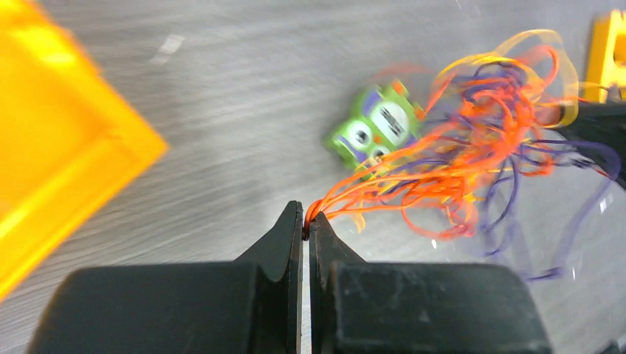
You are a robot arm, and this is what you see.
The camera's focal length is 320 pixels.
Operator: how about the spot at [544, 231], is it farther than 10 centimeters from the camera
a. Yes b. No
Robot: a
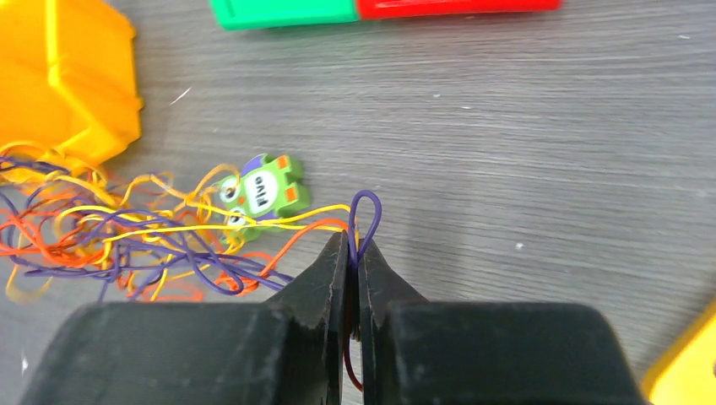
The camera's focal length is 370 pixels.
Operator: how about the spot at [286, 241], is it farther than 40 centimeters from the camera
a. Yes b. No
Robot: b
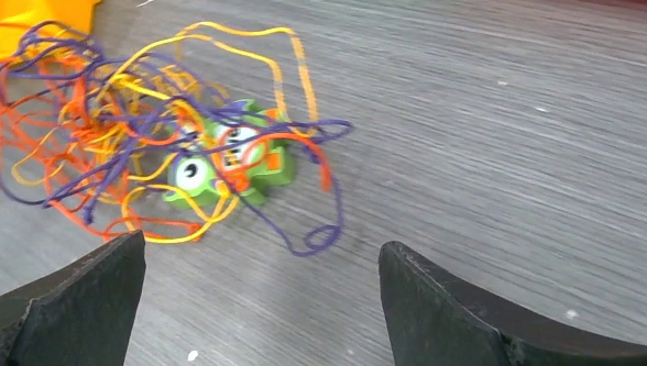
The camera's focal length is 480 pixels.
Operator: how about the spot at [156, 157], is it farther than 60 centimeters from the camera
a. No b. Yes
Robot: a
